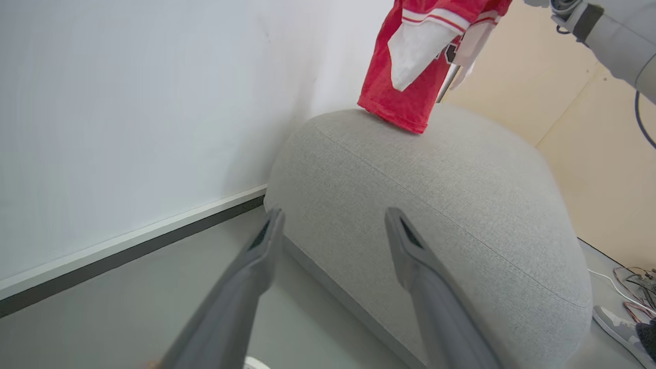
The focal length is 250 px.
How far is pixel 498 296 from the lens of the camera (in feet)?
1.032

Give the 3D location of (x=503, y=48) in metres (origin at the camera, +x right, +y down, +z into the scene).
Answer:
(0.952, -0.803, 1.317)

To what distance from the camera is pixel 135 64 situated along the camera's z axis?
0.993 ft

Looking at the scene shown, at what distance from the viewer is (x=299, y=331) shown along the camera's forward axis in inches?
18.97

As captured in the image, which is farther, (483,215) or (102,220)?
(102,220)

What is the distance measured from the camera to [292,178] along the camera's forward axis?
1.501ft

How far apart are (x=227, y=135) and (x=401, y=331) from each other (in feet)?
1.550

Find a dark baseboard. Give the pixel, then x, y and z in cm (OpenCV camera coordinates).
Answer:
[130, 255], at (-37.5, 11.4, 46.1)

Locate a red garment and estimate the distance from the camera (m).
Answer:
(405, 92), 0.452 m

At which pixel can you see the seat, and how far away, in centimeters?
(435,195), 36.6 centimeters

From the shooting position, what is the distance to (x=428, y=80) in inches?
17.10

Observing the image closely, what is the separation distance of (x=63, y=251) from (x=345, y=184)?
1.468ft

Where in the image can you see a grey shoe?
[619, 328]

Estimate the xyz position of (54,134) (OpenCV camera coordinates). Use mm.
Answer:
(-325, -73, 278)

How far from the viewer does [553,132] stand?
4.191ft

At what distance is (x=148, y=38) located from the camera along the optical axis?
297 millimetres

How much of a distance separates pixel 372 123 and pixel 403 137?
63mm

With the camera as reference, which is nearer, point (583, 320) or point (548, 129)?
point (583, 320)

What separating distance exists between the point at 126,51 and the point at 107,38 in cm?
2.3

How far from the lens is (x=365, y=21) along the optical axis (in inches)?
23.37

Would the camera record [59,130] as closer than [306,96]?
Yes
